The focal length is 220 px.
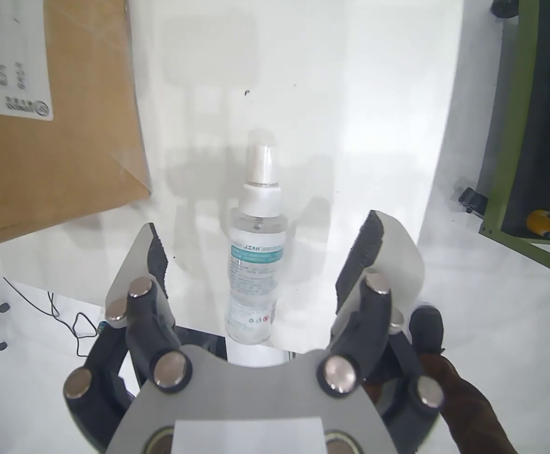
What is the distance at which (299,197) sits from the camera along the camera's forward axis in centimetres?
16.1

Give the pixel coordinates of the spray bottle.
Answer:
(254, 270)

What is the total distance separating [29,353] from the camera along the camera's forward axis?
123.7cm

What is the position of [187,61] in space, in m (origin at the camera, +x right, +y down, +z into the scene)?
(-0.061, -0.114, 0.143)

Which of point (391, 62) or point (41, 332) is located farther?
point (41, 332)

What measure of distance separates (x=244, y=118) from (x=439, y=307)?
95.8 centimetres

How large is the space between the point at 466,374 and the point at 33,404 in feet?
8.716

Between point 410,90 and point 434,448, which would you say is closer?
point 410,90

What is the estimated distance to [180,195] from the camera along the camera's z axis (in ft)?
0.571

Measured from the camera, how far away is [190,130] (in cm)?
15.8

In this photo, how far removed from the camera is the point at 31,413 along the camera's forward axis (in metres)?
1.422

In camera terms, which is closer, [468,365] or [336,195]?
[336,195]

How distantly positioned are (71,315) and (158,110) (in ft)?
4.860

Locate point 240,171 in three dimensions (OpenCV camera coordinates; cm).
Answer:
(-2.6, -4.0, 16.2)

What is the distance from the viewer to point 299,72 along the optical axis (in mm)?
137

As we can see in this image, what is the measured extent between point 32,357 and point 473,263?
2.364 metres

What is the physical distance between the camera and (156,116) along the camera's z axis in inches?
6.22

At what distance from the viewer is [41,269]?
226 mm
